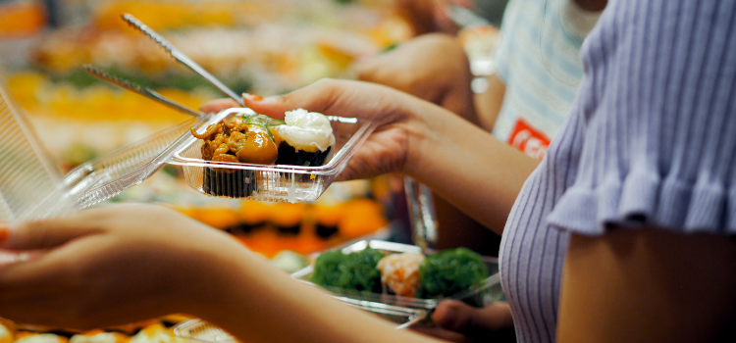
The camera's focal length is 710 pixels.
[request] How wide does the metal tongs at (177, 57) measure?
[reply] ~37mm
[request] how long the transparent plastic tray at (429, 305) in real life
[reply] ~164mm
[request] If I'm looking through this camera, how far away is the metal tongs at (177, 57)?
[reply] ~463mm
